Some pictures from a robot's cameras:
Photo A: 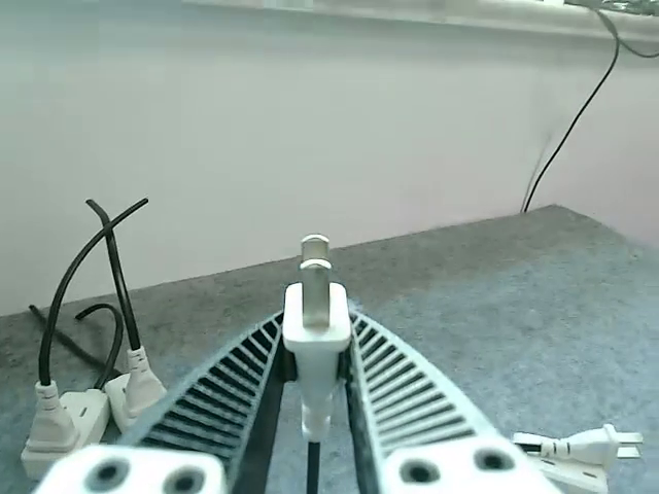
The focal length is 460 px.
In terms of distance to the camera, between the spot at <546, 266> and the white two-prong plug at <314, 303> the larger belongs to the spot at <546, 266>.
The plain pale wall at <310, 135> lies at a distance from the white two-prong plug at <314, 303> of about 352 millimetres.
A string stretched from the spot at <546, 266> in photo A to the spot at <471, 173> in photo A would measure 140 millimetres.
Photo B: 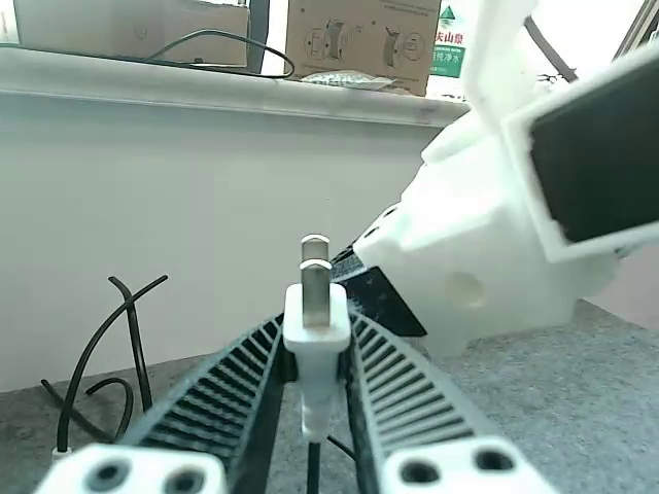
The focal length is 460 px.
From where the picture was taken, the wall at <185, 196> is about 415 millimetres away.
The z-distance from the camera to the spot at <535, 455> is 349 millimetres.
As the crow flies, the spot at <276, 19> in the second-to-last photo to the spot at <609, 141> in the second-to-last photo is 529 millimetres.
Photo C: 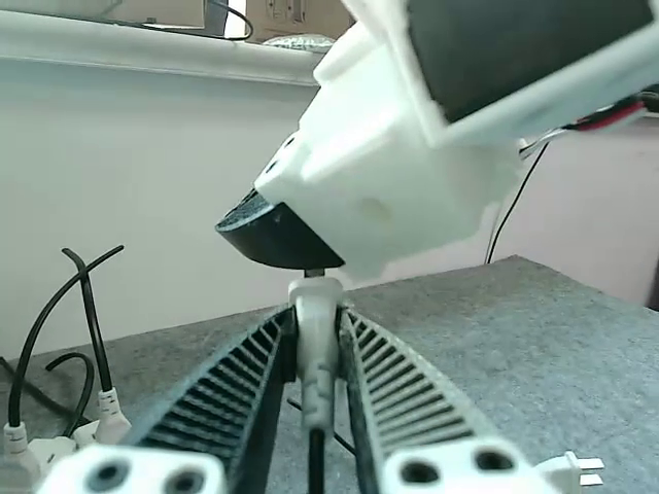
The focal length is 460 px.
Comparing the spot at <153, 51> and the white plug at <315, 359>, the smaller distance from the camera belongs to the white plug at <315, 359>.
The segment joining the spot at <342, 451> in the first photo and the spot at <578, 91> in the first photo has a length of 546 millimetres.
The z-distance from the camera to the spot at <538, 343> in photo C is 509 millimetres.
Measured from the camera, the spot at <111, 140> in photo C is 401 millimetres away.
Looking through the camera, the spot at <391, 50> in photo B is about 515 millimetres away.
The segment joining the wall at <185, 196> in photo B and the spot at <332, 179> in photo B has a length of 147 millimetres.
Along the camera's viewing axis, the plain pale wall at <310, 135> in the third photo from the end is 445 millimetres out.
